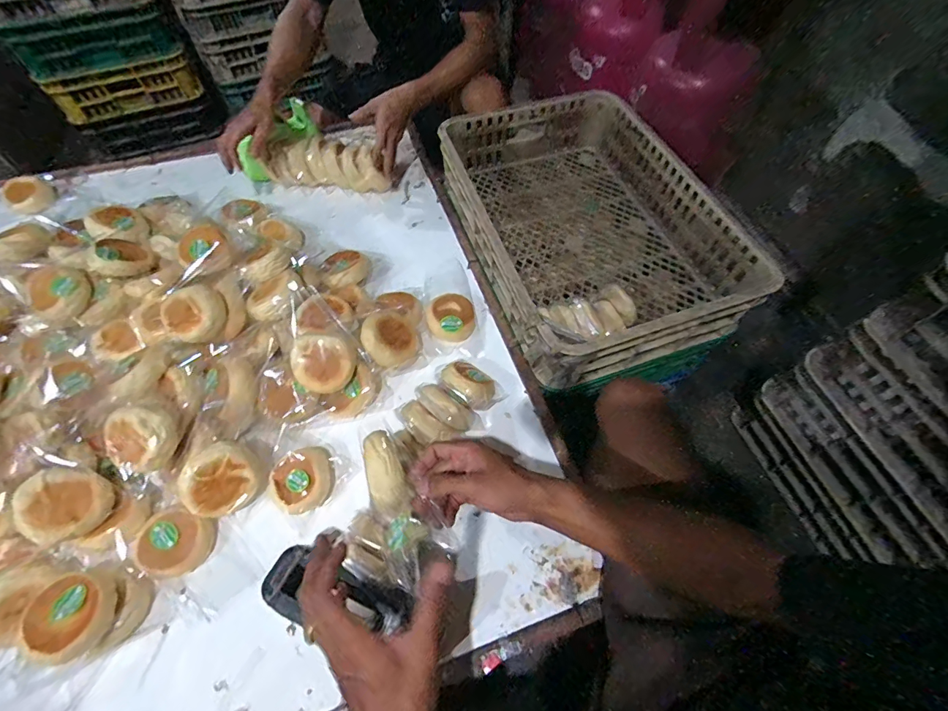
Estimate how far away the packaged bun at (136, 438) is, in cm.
57.9
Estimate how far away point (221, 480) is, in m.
0.583
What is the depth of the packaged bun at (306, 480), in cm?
63.2
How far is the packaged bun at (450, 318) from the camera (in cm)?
78.3
